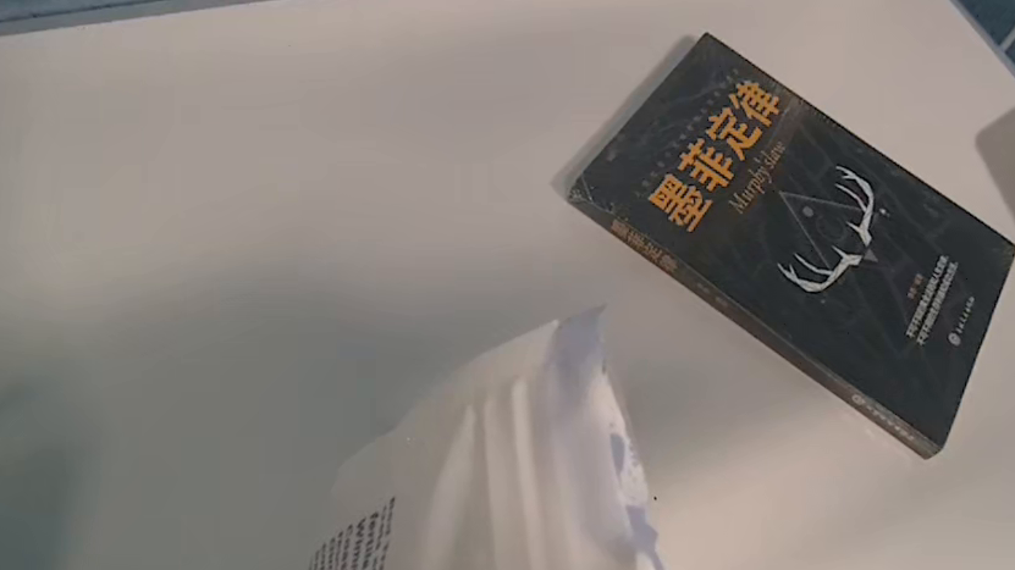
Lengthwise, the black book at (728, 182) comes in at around 206 millimetres.
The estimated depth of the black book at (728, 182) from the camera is 419 millimetres.
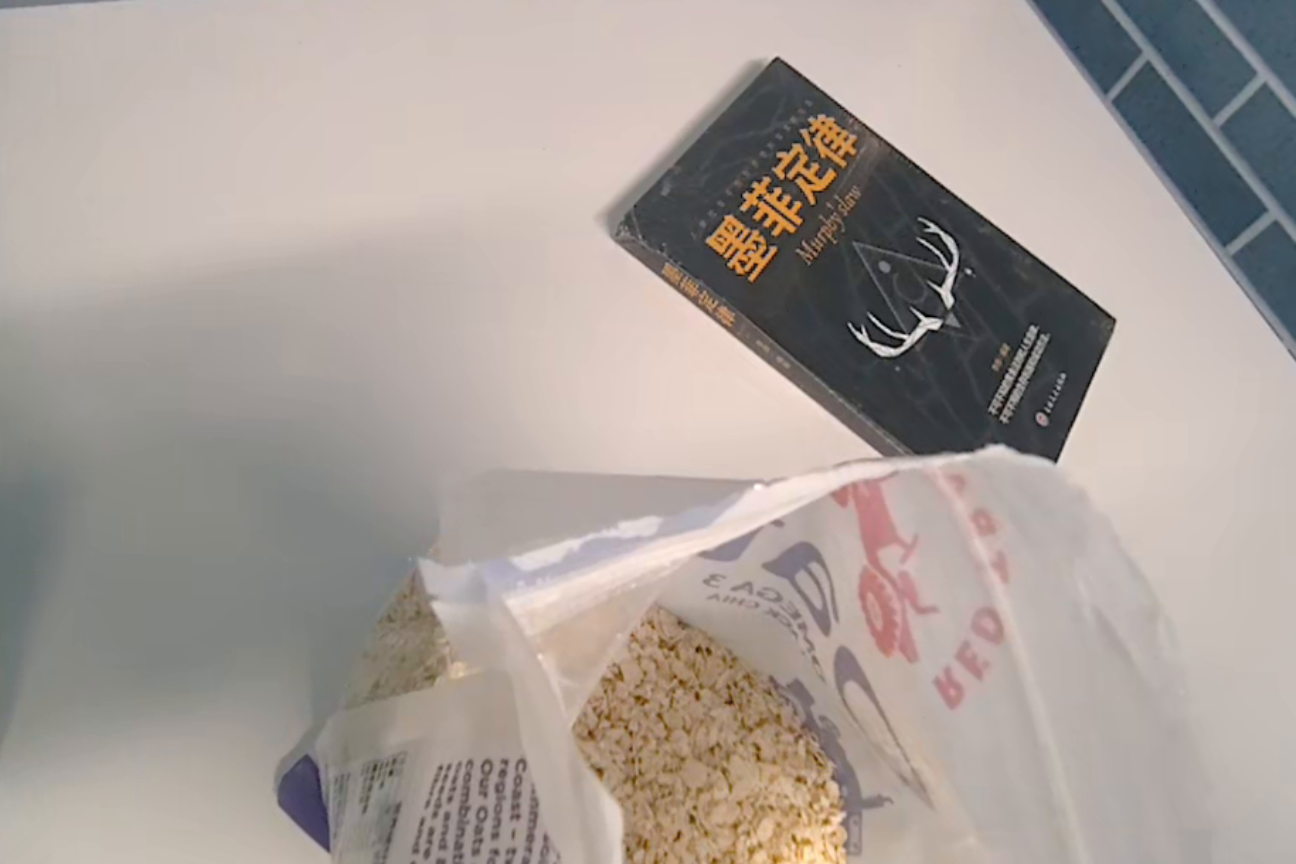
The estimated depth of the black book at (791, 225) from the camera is 431 millimetres.
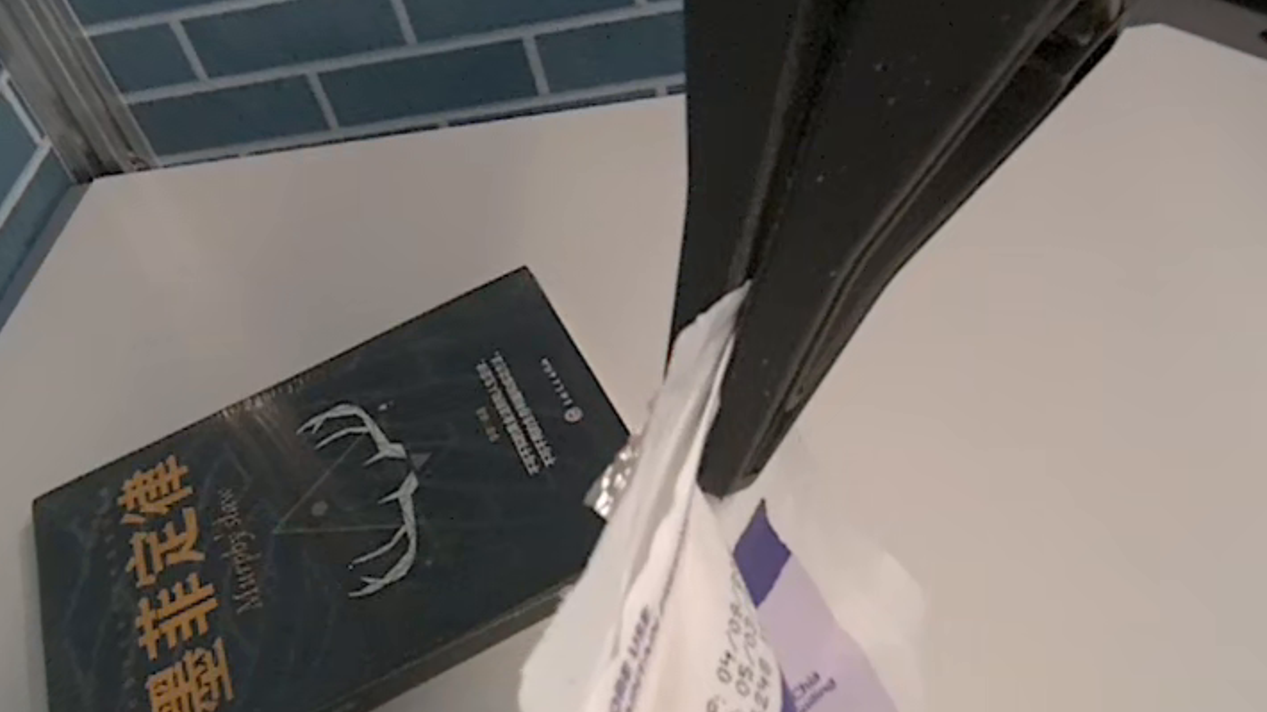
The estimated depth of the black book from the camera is 407 millimetres.
